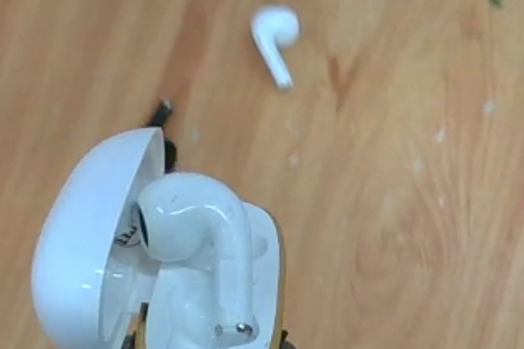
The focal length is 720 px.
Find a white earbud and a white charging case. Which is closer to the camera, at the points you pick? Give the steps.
White earbud: at (276, 20), depth ≈ 27.9 cm
White charging case: at (110, 294), depth ≈ 10.8 cm
Depths: 10.8 < 27.9
Closer: white charging case
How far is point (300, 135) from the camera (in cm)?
27.8
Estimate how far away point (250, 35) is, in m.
0.291
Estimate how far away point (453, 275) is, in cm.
25.8
